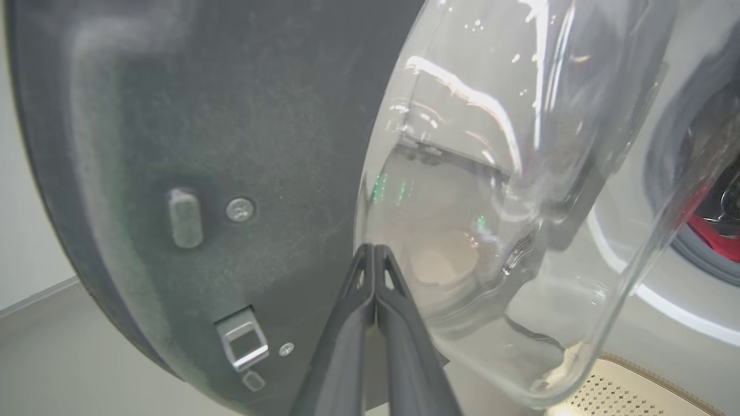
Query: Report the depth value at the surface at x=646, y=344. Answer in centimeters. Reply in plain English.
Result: 38.3 cm.
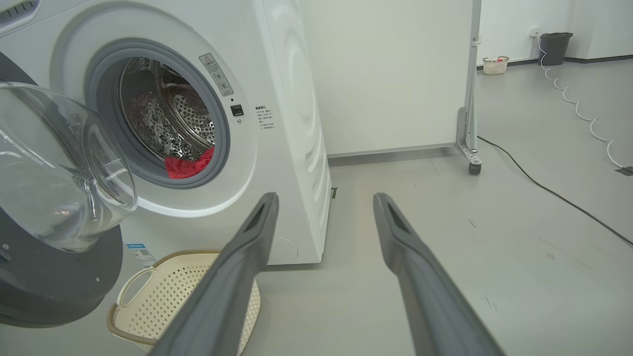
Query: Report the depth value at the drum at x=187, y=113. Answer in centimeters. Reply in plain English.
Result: 65.5 cm.
